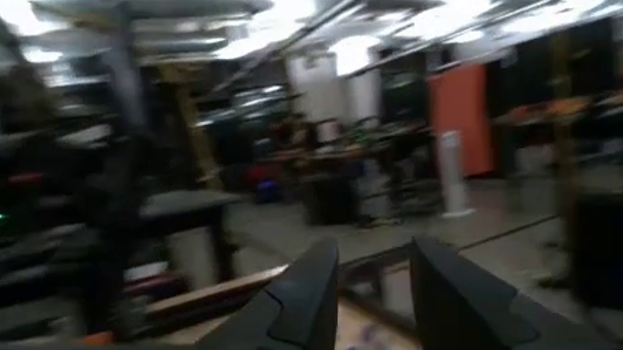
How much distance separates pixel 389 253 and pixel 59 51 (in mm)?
3999

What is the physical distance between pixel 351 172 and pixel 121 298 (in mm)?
4791

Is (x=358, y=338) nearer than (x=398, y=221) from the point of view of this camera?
Yes

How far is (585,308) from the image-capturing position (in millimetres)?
2130

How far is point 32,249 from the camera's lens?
1120 millimetres

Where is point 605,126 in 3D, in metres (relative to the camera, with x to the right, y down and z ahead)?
(1.763, -0.287, 2.586)

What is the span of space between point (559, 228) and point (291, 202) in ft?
11.56

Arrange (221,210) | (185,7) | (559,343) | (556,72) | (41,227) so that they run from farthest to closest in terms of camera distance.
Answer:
(185,7)
(556,72)
(221,210)
(41,227)
(559,343)

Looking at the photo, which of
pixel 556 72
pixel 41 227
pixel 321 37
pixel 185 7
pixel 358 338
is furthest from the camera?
pixel 321 37

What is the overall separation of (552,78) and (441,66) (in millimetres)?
3002

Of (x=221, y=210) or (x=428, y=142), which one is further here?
(x=428, y=142)

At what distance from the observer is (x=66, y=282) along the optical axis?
0.66 metres

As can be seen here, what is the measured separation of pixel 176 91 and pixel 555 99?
225.4cm

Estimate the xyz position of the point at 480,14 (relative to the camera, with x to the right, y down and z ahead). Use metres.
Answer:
(2.080, -1.966, 5.381)

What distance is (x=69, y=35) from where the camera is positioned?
4.81m

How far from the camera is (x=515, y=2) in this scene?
17.392ft

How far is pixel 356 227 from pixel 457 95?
2.05 m

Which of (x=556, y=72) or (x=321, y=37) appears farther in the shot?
(x=321, y=37)

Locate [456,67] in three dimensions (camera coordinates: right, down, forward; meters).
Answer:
(1.734, -1.278, 5.271)

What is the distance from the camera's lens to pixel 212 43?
541.4 centimetres

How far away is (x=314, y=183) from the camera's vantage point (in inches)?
196.21

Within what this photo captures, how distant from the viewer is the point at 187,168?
62.33 inches

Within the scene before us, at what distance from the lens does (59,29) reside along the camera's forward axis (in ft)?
15.72
